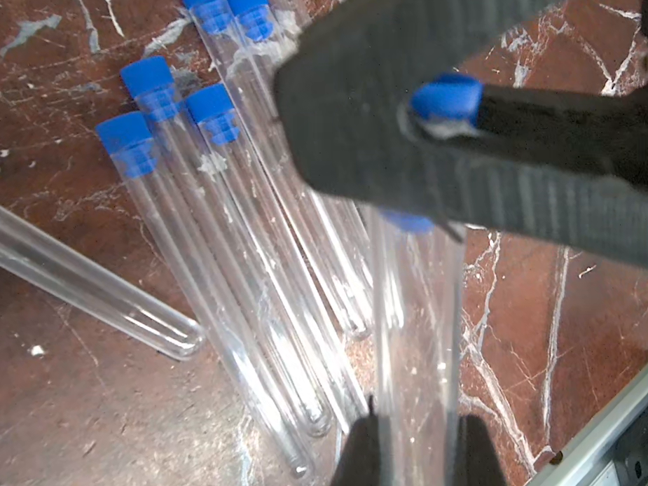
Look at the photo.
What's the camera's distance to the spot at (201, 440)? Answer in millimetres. 212
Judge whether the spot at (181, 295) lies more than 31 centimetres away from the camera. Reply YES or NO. NO.
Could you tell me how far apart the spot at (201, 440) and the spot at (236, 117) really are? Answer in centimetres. 12.1
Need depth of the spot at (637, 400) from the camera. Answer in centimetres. 30.8
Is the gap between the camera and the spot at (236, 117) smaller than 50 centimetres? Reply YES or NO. YES.
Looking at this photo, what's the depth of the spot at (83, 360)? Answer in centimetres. 19.6
